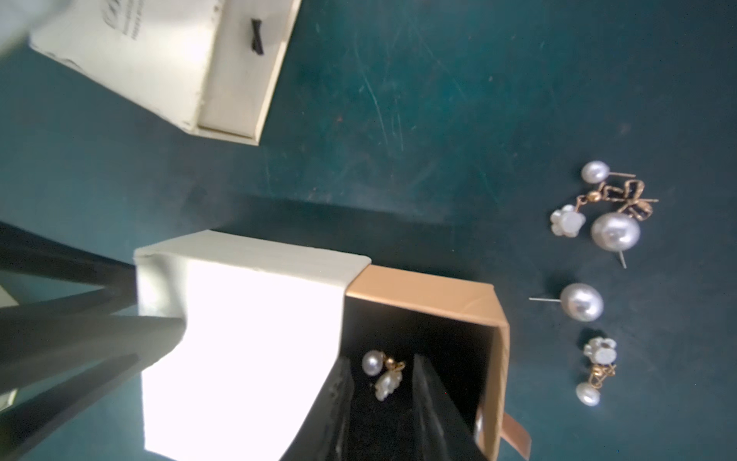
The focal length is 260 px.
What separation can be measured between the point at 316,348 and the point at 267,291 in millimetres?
27

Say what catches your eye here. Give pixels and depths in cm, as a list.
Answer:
- green desk (439,119): 11.0 cm
- jewelry box (246,343): 10.4 cm

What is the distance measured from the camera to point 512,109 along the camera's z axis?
0.104 meters

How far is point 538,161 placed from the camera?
0.344 feet

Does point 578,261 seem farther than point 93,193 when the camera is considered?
No

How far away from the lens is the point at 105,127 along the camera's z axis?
0.147m

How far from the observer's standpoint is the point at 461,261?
0.116 m

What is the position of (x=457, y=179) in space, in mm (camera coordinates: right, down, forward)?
(38, -21, 112)

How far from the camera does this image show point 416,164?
115 mm

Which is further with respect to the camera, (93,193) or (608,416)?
(93,193)

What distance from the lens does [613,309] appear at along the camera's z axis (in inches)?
4.20

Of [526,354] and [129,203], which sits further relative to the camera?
[129,203]

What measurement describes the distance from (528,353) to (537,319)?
16 mm

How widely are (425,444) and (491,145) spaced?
0.100 metres

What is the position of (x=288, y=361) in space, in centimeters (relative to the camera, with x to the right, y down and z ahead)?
(-3.1, 4.7, 10.1)

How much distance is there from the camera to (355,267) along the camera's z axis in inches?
4.38

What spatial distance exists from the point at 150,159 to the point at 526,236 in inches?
7.63

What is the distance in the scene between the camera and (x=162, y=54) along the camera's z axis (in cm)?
9.1
